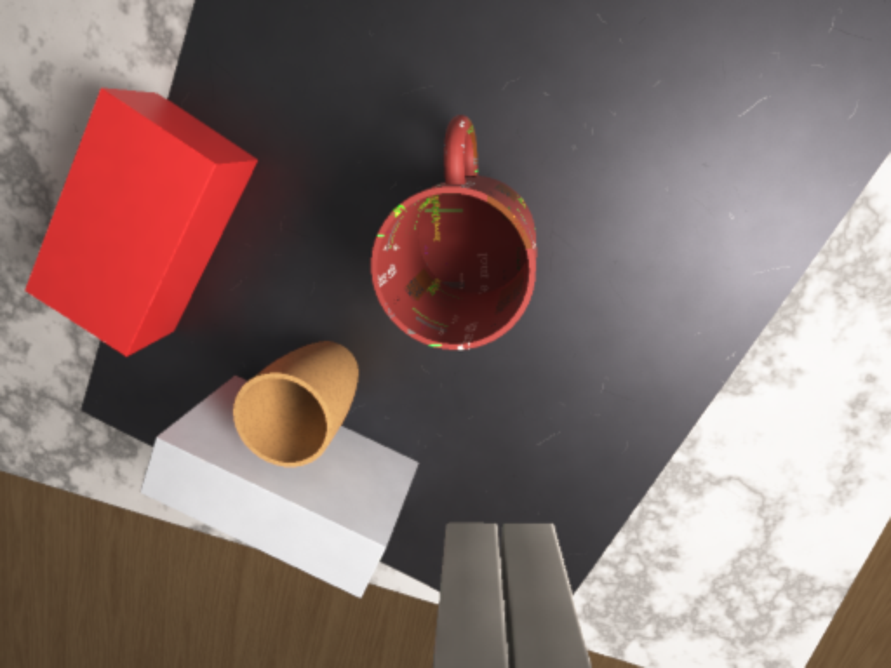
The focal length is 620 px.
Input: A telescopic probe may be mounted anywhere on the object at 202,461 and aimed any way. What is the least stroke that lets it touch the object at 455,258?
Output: 12.7 centimetres.
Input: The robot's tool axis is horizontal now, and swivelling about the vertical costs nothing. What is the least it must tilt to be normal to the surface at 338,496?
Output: 0°.
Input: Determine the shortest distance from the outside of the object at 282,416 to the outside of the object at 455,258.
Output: 7.1 centimetres.
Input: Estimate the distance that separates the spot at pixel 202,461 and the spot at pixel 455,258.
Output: 19.7 centimetres.
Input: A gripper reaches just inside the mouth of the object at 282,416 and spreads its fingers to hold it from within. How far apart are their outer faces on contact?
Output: 5.5 centimetres.
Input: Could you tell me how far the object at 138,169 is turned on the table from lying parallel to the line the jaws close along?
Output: 58°.
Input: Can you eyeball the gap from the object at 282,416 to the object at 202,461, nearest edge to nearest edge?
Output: 0.7 centimetres.
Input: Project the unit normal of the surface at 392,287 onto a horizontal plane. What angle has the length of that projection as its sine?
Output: 90°.
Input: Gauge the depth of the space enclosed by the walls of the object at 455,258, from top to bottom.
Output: 9.8 centimetres.
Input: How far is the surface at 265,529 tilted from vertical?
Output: 90°.
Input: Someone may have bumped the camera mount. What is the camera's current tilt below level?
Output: 70°.
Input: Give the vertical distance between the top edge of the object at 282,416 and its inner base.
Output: 8.1 centimetres.
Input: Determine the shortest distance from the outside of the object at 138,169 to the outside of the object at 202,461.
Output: 5.5 centimetres.
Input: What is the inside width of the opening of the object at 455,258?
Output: 7.5 centimetres.
